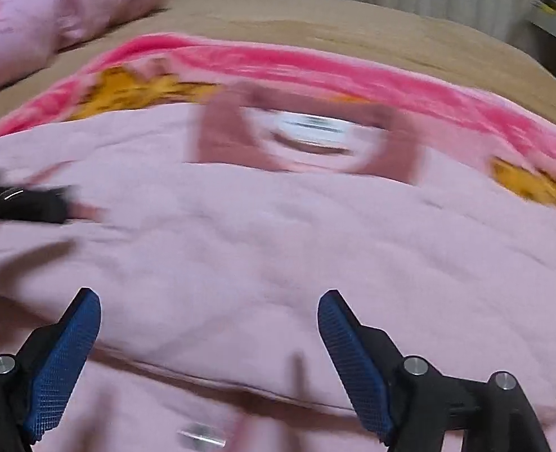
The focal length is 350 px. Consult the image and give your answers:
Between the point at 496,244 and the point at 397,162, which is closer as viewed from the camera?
the point at 496,244

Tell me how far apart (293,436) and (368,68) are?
1.846 ft

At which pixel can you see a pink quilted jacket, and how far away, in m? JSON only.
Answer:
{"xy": [269, 231], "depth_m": 0.207}

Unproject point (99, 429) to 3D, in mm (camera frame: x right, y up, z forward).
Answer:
(-83, -104, 134)

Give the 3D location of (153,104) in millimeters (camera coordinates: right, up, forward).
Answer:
(-167, 168, 433)

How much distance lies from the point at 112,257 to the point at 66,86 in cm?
40.2

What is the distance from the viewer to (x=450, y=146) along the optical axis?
0.407m

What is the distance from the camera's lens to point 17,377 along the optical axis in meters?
0.061

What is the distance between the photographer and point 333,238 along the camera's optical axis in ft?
0.691

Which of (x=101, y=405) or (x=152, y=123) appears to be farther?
(x=152, y=123)

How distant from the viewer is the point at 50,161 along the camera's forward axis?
0.923 feet

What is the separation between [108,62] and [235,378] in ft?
2.039

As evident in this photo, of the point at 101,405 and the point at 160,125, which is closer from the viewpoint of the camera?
the point at 101,405

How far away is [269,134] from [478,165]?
0.270 meters

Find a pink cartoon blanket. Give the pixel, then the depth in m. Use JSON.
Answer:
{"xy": [494, 107], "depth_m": 0.490}

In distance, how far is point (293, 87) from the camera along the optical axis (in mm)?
477

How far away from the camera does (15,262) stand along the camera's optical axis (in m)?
0.167

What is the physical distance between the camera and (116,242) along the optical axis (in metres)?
0.192

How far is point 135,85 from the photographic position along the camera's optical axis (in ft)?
1.508
